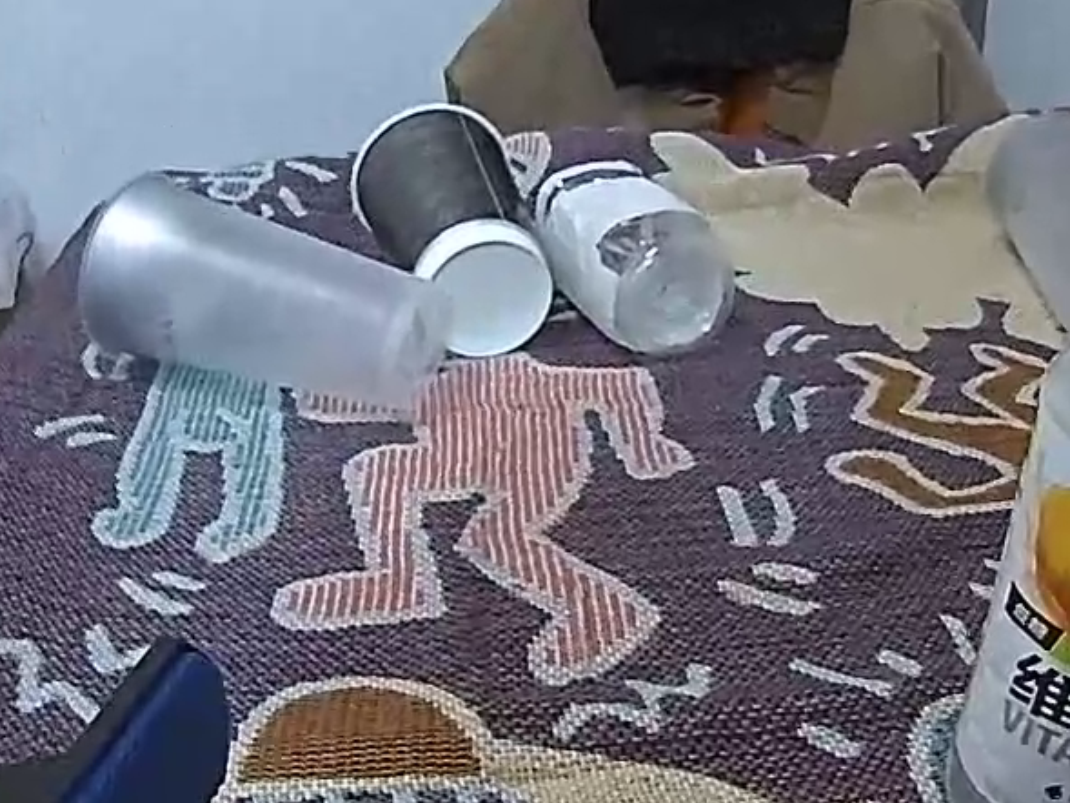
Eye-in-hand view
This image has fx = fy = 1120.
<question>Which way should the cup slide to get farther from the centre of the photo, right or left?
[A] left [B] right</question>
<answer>A</answer>
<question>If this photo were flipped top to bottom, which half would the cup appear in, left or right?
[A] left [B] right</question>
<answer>A</answer>
